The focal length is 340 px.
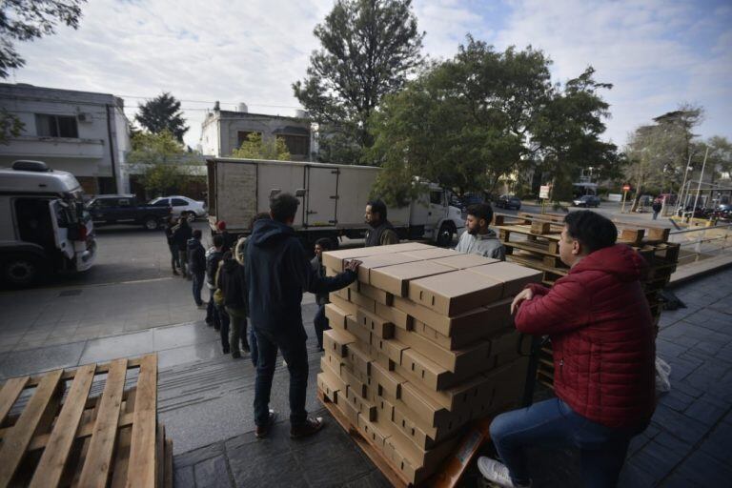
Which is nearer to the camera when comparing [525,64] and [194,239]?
[194,239]

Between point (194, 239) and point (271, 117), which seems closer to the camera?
point (194, 239)

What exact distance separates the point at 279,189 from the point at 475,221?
319 inches

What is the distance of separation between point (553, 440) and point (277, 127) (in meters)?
29.2

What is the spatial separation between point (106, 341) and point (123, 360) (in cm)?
312

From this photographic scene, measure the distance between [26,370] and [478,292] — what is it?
221 inches

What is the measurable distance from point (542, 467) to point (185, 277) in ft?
28.9

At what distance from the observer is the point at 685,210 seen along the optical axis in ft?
103

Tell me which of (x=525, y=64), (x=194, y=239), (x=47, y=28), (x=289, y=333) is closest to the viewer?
(x=289, y=333)

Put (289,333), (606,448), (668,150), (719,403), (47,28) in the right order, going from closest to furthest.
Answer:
1. (606,448)
2. (289,333)
3. (719,403)
4. (47,28)
5. (668,150)

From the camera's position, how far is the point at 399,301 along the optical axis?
2.51 metres

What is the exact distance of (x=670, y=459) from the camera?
2887 millimetres

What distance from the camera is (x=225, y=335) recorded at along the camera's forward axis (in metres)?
4.82

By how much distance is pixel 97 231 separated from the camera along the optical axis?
16.2 meters

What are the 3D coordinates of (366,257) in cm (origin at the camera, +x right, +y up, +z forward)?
(0, -13, 311)

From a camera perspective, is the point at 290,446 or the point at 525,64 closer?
the point at 290,446

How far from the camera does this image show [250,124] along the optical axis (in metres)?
27.4

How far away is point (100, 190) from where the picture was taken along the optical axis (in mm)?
21703

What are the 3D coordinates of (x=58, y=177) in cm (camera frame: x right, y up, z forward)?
(-720, 155, 802)

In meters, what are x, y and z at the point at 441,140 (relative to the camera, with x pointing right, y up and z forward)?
(2.51, 3.43, 11.35)

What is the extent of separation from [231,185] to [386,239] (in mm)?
7345

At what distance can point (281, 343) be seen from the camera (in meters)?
2.85

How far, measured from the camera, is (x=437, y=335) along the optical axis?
2283 mm
